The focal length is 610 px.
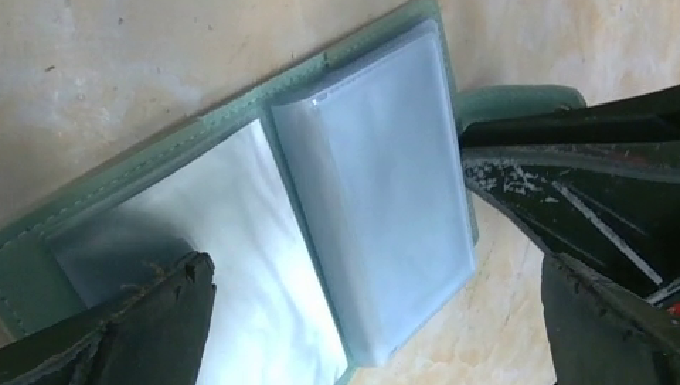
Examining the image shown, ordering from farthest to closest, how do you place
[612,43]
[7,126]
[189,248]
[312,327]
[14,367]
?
[612,43] > [312,327] > [189,248] > [7,126] > [14,367]

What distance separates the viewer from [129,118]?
139mm

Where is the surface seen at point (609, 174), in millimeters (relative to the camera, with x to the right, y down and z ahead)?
(82, -5, 182)

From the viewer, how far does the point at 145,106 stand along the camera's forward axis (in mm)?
141

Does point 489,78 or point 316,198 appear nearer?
point 316,198

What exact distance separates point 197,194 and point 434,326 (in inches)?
5.15

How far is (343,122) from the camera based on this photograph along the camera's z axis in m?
0.168

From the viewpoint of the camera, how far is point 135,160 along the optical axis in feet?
0.465

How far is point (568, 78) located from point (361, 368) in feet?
0.593

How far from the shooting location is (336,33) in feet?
0.592

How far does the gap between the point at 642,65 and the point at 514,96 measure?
16.7 cm

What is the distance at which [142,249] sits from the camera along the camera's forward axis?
144 mm

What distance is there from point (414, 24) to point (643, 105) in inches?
3.16

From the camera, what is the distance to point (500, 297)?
0.284 m

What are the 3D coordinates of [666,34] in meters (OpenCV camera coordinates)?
(0.221, -0.107, 0.399)

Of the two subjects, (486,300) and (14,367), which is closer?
(14,367)

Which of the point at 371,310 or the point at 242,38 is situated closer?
the point at 242,38

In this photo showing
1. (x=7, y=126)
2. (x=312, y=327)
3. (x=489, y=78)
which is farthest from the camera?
(x=489, y=78)

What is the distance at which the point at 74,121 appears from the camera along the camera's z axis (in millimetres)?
131

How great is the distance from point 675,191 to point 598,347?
0.096 meters

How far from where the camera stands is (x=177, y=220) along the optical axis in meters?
0.150

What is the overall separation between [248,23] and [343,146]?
0.134 ft

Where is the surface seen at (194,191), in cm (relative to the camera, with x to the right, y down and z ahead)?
(-3.5, 0.0, 15.2)
